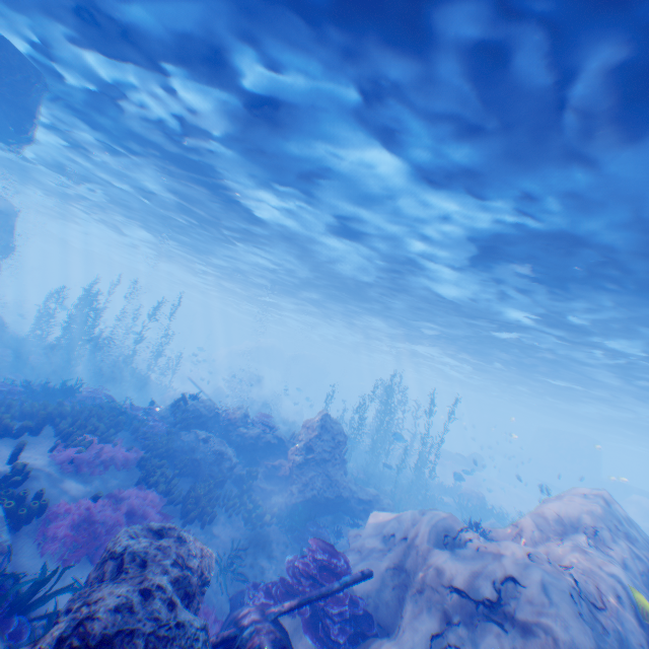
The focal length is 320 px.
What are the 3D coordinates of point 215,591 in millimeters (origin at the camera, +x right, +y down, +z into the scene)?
(-3073, 7533, 9148)

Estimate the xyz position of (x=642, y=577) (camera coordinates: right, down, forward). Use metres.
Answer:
(8.34, 6.64, 8.52)

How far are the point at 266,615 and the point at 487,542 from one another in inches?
193

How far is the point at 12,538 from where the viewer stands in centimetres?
671

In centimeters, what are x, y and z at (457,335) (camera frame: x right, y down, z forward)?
(1027, 82, 2500)

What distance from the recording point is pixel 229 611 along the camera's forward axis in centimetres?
735

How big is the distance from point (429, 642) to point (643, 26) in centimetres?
1073

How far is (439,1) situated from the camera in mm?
5598

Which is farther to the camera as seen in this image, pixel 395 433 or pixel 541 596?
pixel 395 433

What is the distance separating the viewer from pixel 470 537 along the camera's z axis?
821 centimetres

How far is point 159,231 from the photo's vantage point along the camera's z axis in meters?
25.9

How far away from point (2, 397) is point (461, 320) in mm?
23038

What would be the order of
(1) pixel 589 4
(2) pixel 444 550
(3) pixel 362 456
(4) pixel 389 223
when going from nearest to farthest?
(1) pixel 589 4
(2) pixel 444 550
(4) pixel 389 223
(3) pixel 362 456

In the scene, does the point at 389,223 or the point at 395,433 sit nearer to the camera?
the point at 389,223

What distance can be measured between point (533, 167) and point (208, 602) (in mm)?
14255

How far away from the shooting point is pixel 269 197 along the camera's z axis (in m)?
14.3

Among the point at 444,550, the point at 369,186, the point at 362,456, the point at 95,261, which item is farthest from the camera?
the point at 95,261

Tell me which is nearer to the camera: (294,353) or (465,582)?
(465,582)

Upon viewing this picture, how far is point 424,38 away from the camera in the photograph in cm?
621

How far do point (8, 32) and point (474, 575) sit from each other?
19231 mm

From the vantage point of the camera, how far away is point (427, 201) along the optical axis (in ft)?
35.6

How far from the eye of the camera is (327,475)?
13516 mm

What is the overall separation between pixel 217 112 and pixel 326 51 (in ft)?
15.2
